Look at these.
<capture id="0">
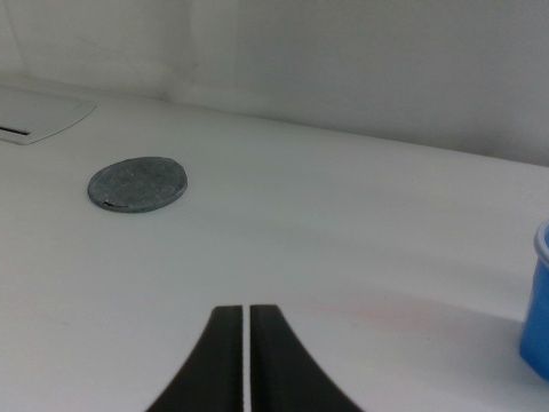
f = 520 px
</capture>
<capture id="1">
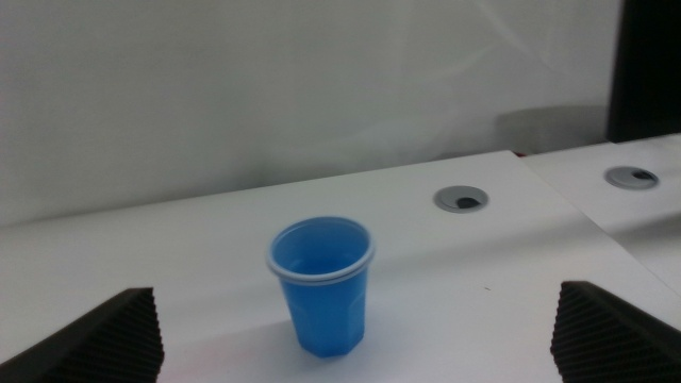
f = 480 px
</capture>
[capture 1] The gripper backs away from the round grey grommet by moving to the left.
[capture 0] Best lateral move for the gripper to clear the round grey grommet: right.
